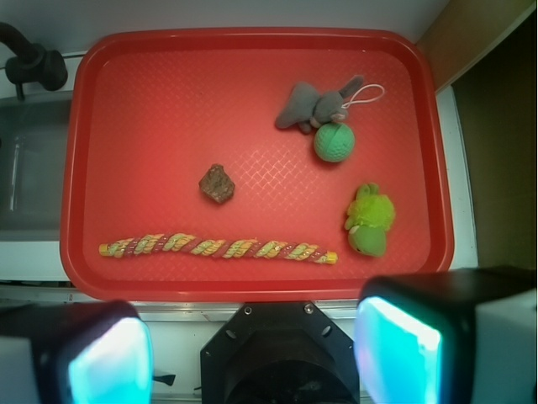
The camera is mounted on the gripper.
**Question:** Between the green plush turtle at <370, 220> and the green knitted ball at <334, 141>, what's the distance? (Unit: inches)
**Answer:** 3.4 inches

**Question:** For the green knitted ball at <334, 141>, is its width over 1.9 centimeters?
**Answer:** yes

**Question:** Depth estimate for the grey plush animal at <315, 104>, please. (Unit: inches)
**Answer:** 11.4 inches

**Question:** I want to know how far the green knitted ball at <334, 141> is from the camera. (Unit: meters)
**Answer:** 0.279 meters

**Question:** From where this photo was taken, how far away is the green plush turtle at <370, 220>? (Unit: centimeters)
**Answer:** 27.1 centimeters

